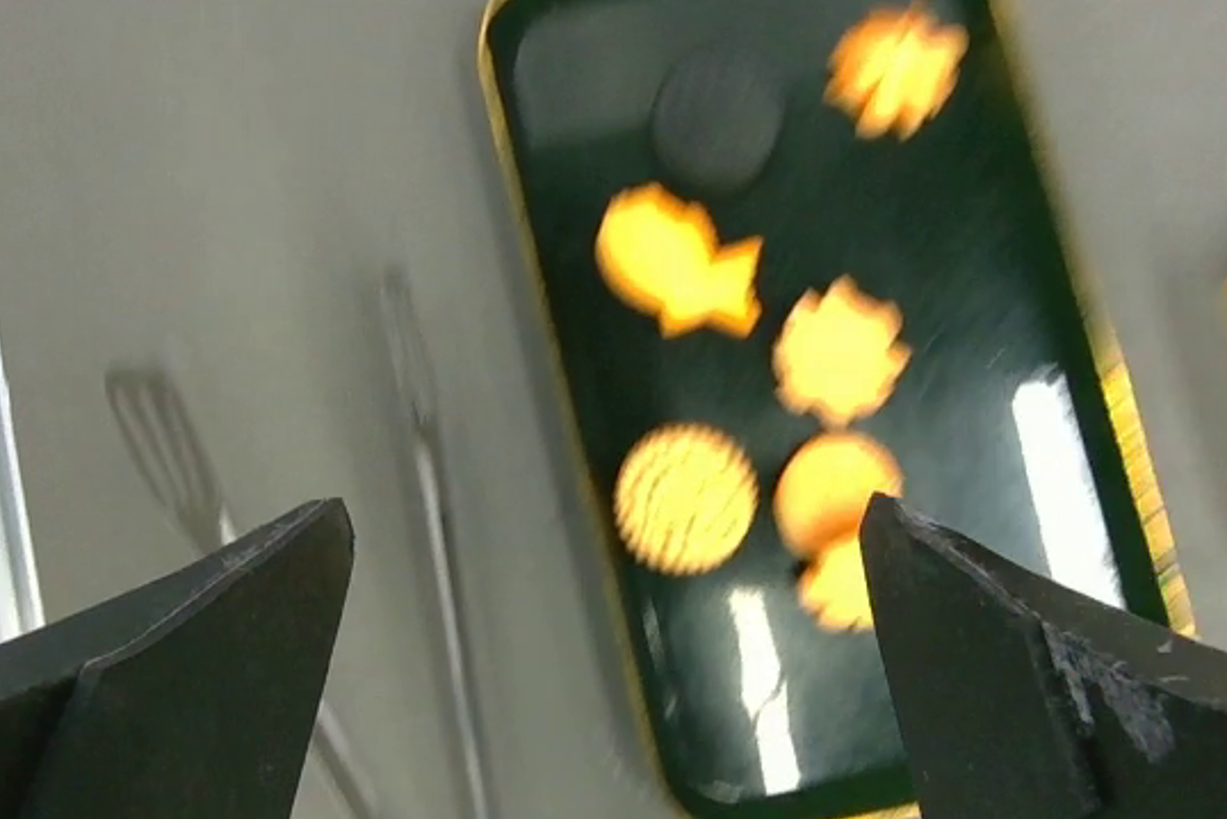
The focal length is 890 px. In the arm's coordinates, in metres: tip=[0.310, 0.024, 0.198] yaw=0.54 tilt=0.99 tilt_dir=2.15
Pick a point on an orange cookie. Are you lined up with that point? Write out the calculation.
Orange cookie: pixel (687, 484)
Going straight down, the gripper lands at: (641, 517)
Gap right in the picture ≈ 0.016 m
Gap up in the picture ≈ 0.011 m
Picture right, in the arm's axes = (cos(yaw), sin(yaw)) = (cos(0.54), sin(0.54)) = (0.858, 0.514)
Picture up, in the arm's axes = (-sin(yaw), cos(yaw)) = (-0.514, 0.858)
Move = gap right × picture right + gap up × picture up = 0.016 × (0.858, 0.514) + 0.011 × (-0.514, 0.858) = (0.008, 0.018) m
Goal = tip + move = (0.310, 0.024) + (0.008, 0.018) = (0.318, 0.042) m
Length of the move = √(0.008² + 0.018²) = 0.01970 m
Lined up (within 0.02 m)? 0.01970 < 0.02, so yes
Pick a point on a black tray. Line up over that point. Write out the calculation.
Black tray: pixel (936, 217)
Going straight down, the gripper lands at: (641, 517)
Gap right in the picture ≈ 0.107 m
Gap up in the picture ≈ 0.106 m
Picture right, in the arm's axes = (cos(yaw), sin(yaw)) = (cos(0.54), sin(0.54)) = (0.858, 0.514)
Picture up, in the arm's axes = (-sin(yaw), cos(yaw)) = (-0.514, 0.858)
Move = gap right × picture right + gap up × picture up = 0.107 × (0.858, 0.514) + 0.106 × (-0.514, 0.858) = (0.037, 0.146) m
Goal = tip + move = (0.310, 0.024) + (0.037, 0.146) = (0.347, 0.170) m
Length of the move = √(0.037² + 0.146²) = 0.151 m
Lined up before the move (within 0.02 m)? 0.151 ≥ 0.02, so no
